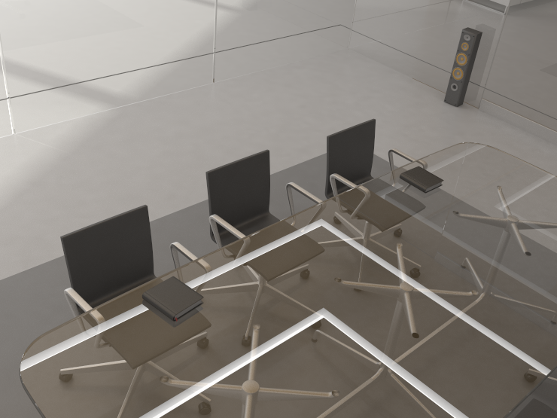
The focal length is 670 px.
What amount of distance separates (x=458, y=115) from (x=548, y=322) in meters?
3.71

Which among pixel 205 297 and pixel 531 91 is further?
pixel 531 91

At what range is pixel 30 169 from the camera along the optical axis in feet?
15.5

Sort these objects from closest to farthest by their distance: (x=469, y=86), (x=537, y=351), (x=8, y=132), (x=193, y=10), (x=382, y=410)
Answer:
1. (x=382, y=410)
2. (x=537, y=351)
3. (x=8, y=132)
4. (x=193, y=10)
5. (x=469, y=86)

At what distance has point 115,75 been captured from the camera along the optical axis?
5.47 metres

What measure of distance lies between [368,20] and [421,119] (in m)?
1.55

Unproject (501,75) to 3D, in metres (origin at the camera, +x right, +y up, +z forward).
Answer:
(2.03, 1.21, 6.06)

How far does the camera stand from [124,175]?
4.77m

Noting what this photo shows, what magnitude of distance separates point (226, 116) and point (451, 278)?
3.19 metres

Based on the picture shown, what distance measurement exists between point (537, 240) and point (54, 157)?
3.35m

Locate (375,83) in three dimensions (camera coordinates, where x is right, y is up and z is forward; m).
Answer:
(0.96, 1.23, 6.61)

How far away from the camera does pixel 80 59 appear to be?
17.0 feet

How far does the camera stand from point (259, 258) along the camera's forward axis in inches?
116

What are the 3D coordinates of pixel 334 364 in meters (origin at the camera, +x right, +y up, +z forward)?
(0.21, -0.58, 2.46)

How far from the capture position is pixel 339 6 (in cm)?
693

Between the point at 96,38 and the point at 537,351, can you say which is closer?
the point at 537,351

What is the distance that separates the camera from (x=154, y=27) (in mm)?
5515

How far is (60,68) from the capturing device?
201 inches

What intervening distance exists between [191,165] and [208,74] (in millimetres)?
1468

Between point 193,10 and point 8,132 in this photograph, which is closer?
point 8,132

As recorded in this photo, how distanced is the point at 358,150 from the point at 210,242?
1.09 metres

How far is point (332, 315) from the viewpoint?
2683 millimetres

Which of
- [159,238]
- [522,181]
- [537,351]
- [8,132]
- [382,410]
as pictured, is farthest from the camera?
[8,132]
